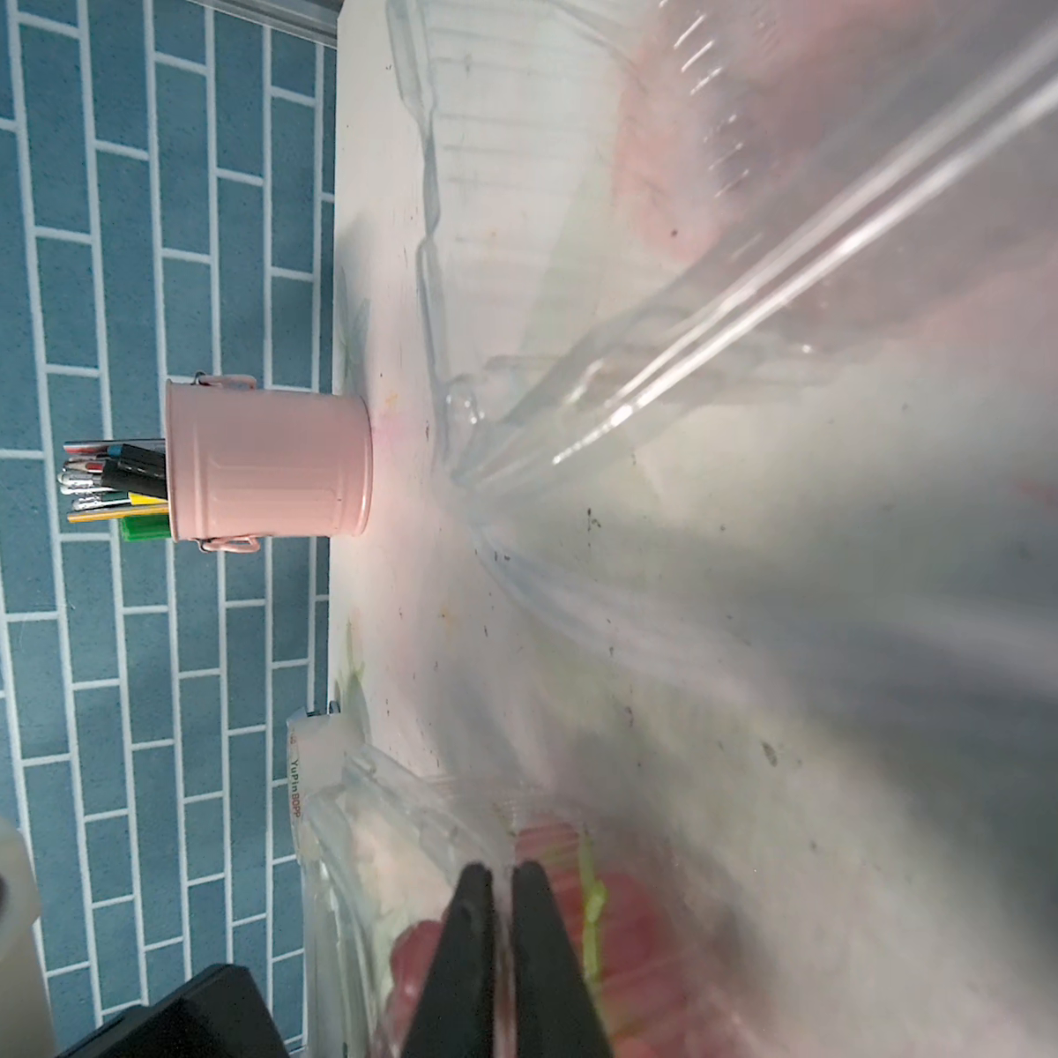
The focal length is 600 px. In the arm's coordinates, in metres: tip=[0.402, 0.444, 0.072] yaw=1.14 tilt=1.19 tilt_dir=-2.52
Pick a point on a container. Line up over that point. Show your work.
Container: pixel (266, 453)
Going straight down, the gripper lands at: (744, 820)
Offset right in the picture ≈ -0.286 m
Offset up in the picture ≈ 0.104 m
Picture right, in the arm's axes = (cos(yaw), sin(yaw)) = (cos(1.14), sin(1.14)) = (0.418, 0.909)
Picture up, in the arm's axes = (-sin(yaw), cos(yaw)) = (-0.909, 0.418)
Move = offset right * picture right + offset up * picture up = -0.286 * (0.418, 0.909) + 0.104 * (-0.909, 0.418) = (-0.214, -0.217) m
Target = tip + move = (0.402, 0.444) + (-0.214, -0.217) = (0.188, 0.227) m
Distance to move = sqrt((-0.214)^2 + (-0.217)^2) = 0.305 m
Lined up before moving (within 0.02 m)? 0.305 >= 0.02, so no
